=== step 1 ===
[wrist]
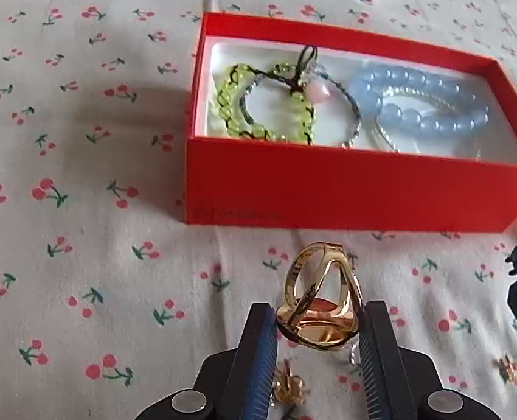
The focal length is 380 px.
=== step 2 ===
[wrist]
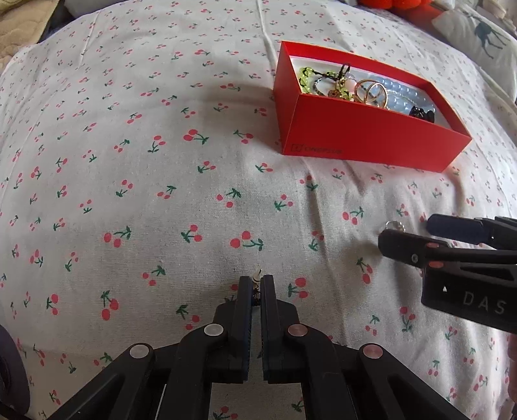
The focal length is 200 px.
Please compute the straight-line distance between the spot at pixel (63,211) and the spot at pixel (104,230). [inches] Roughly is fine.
2 in

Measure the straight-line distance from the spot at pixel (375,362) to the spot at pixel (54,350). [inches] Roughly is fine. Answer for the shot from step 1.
5 in

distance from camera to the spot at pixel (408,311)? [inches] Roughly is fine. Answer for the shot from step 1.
8 in

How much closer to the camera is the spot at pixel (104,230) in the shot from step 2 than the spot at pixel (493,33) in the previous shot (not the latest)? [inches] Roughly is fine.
9 in

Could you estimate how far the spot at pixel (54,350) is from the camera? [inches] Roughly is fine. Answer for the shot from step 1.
6 in

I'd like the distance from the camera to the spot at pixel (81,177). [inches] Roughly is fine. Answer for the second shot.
6 in

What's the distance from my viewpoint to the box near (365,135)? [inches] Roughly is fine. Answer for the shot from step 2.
6 in

